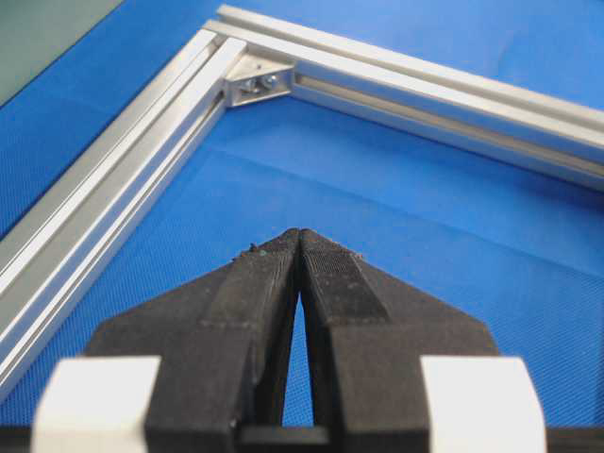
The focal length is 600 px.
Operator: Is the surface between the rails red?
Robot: No, it's blue.
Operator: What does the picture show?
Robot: A dark gripper with pale patches is over a blue surface bordered by metal rails that meet at a bracketed corner.
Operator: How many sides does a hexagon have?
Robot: Six sides.
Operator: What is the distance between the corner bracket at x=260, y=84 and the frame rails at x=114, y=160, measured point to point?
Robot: 9.9 centimeters
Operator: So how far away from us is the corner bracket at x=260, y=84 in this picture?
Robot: 33.9 centimeters
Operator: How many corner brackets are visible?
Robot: There is one corner bracket.
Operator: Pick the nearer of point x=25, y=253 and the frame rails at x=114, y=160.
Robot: Point x=25, y=253
